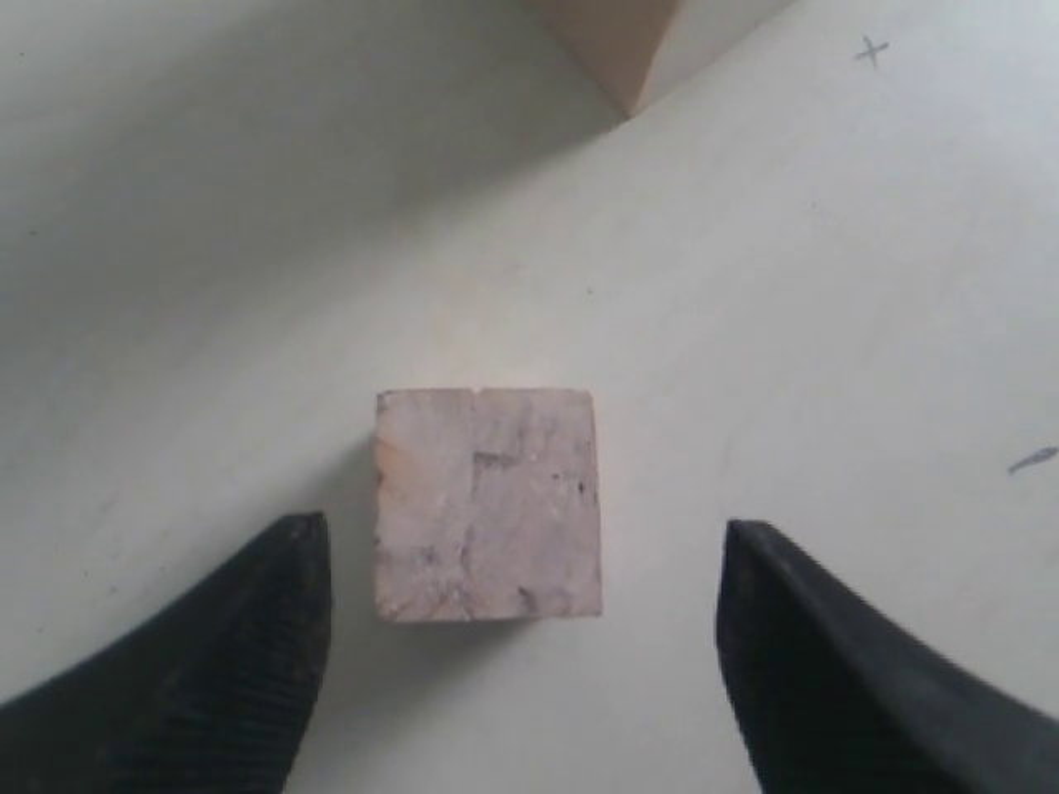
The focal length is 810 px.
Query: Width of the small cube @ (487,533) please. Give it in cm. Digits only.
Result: 3.7
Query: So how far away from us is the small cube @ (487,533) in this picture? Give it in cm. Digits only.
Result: 13.9
